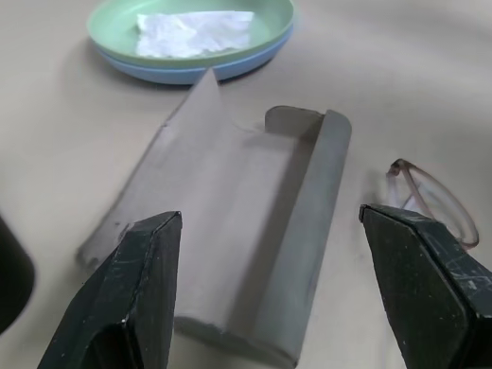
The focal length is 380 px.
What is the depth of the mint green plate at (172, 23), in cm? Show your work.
Physical span ≈ 18.6 cm
Endpoints: (88, 28), (292, 18)
Apparent span = √((292 - 88)² + (28 - 18)²) = 204 px
Distance from the camera = focal length · physical span / apparent span = 380 · 18.6 / 204 = 34.6 cm
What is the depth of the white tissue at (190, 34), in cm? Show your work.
Physical span ≈ 10.4 cm
Endpoints: (139, 37), (248, 32)
Apparent span = √((248 - 139)² + (37 - 32)²) = 109 px
Distance from the camera = focal length · physical span / apparent span = 380 · 10.4 / 109 = 36.3 cm
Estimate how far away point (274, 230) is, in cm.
21.9
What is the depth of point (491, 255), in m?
0.20
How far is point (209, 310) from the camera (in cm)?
18.9
